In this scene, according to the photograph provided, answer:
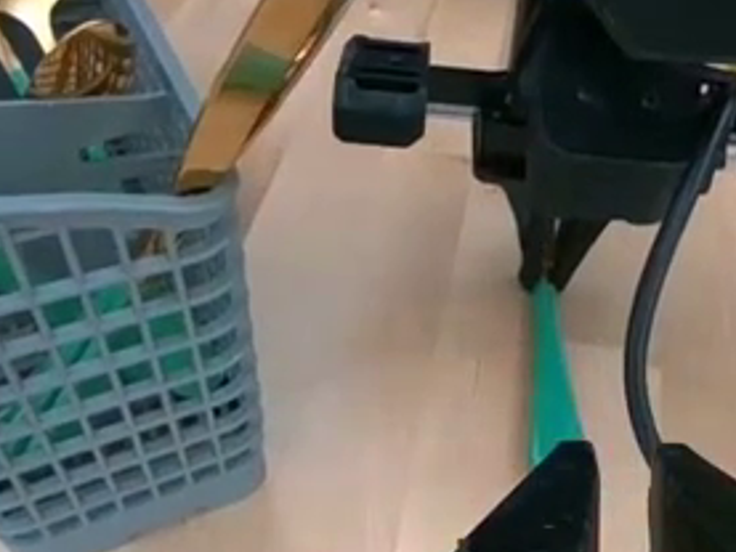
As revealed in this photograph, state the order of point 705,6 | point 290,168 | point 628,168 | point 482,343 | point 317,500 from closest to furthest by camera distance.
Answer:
point 705,6
point 628,168
point 317,500
point 482,343
point 290,168

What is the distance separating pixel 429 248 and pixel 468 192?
45 mm

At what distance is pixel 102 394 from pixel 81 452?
0.027m

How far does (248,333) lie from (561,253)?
0.155 metres

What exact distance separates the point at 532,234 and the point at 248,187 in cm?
14.3

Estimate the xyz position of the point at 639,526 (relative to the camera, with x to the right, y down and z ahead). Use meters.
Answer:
(0.097, 0.090, 0.293)

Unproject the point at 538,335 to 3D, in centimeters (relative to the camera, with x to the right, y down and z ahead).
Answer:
(7.1, 2.5, 35.1)

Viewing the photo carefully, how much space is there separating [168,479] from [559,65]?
0.177m

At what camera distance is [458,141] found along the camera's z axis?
44.7 cm

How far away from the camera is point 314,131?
45.1 centimetres

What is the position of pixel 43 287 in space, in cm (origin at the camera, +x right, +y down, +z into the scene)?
(-7.2, 0.3, 21.0)

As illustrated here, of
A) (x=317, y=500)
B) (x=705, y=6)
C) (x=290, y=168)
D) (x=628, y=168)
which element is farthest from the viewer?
(x=290, y=168)

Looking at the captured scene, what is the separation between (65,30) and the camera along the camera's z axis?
31.1 centimetres

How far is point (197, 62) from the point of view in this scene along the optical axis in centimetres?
49.3

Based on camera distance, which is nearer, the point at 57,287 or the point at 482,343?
the point at 57,287

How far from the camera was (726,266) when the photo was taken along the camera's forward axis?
0.386 meters

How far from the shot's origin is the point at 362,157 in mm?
436

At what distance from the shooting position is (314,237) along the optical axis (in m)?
0.396

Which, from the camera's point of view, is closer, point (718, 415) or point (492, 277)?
point (718, 415)

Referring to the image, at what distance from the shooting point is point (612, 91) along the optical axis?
25.9 cm

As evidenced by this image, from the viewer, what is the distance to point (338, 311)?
0.365m

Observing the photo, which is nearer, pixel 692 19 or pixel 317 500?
pixel 692 19

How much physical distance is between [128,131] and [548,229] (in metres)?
0.165
